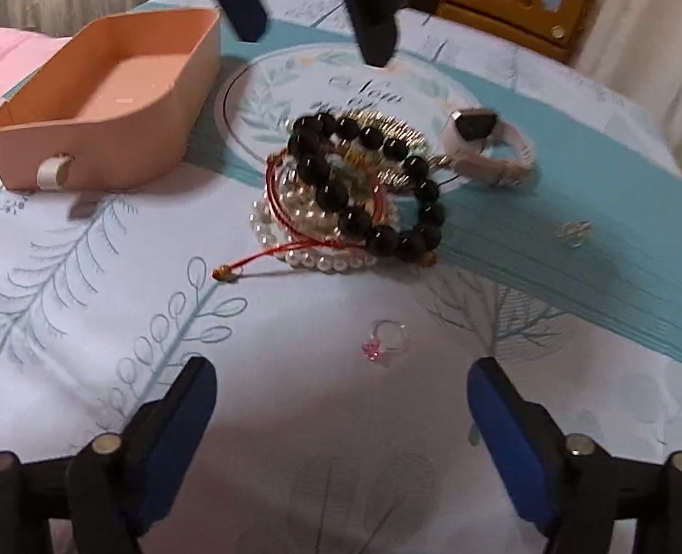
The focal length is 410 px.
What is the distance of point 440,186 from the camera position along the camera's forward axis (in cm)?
23.6

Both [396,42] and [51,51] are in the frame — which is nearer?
[396,42]

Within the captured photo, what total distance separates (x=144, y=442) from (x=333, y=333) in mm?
109

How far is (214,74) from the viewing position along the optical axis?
0.897 feet

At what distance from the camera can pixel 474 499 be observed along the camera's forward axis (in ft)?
0.459

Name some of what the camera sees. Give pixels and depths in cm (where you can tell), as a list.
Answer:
- small clear ring (572, 232)
- pink ring (384, 341)
- red cord (255, 259)
- pale pink watch (486, 143): 26.8 cm
- pink tray (111, 97): 25.6 cm
- black bead bracelet (321, 176)

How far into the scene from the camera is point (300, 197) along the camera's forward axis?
187mm

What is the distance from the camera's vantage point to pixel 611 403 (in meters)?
0.167

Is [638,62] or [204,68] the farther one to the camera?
[638,62]

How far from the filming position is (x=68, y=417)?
0.137 meters

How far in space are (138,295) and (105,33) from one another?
0.875 ft

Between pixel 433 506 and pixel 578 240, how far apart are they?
0.185 m

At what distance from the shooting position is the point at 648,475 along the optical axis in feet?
0.205

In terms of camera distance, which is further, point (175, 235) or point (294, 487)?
point (175, 235)

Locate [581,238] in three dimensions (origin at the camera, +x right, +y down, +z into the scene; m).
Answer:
(0.156, -0.023, 0.228)

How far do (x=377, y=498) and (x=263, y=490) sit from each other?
1.70 inches

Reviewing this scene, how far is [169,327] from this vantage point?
0.550 ft

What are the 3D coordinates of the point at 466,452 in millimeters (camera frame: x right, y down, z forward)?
(52, 74, 151)
